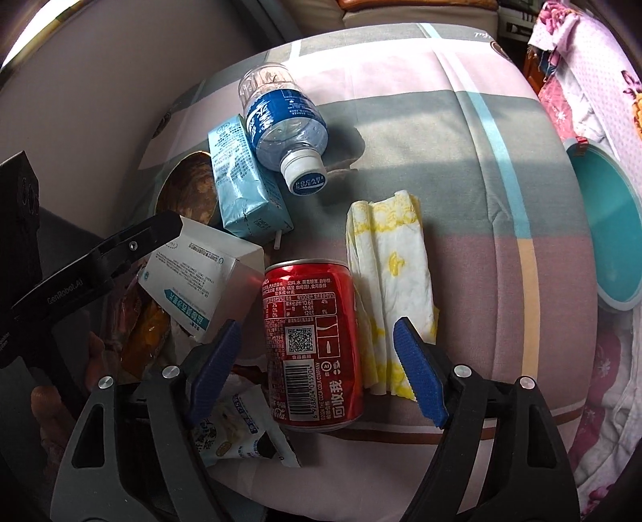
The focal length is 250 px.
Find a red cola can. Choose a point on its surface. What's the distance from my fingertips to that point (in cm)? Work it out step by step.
Where the fingertips would meet: at (319, 327), depth ≈ 12.9 cm
Red cola can: at (313, 345), depth ≈ 12.3 cm
Ahead = object depth − fingertip depth = 12.3 − 12.9 = -0.6 cm
Right of the fingertips ≈ -0.3 cm
Down from the fingertips ≈ 0.9 cm
Straight-line distance = √(ahead² + right² + down²) = √((-0.6)² + (-0.3)² + 0.9²) = 1.1 cm
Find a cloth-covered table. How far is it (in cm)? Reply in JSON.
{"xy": [441, 141], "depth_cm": 17.3}
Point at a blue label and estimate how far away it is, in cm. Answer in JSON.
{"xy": [285, 121], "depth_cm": 15.9}
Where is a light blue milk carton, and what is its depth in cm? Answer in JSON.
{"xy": [245, 189], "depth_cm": 16.9}
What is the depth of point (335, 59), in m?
0.245
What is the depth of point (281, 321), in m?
0.129
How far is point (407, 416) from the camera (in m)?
0.136
